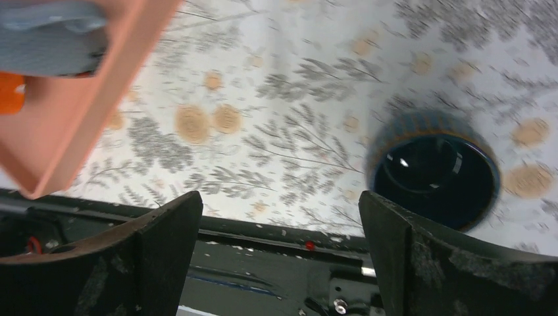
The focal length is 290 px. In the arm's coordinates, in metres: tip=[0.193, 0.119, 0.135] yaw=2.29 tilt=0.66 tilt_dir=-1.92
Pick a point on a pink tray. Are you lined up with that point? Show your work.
Pink tray: pixel (49, 135)
Going straight down, the gripper lands at: (328, 143)
Error right in the picture ≈ -0.338 m
Error up in the picture ≈ -0.010 m, ignoring height (the point only appears above the landing spot because of the viewpoint)
Picture right, in the arm's axes = (cos(yaw), sin(yaw)) = (cos(2.29), sin(2.29)) = (-0.659, 0.752)
Picture up, in the arm's axes = (-sin(yaw), cos(yaw)) = (-0.752, -0.659)
Move = error right × picture right + error up × picture up = -0.338 × (-0.659, 0.752) + (-0.010) × (-0.752, -0.659) = (0.230, -0.248) m
Target = tip + move = (0.193, 0.119) + (0.230, -0.248) = (0.423, -0.129) m
Distance to move = √(0.230² + (-0.248)²) = 0.338 m
Lined up (within 0.02 m)? 0.338 ≥ 0.02, so no
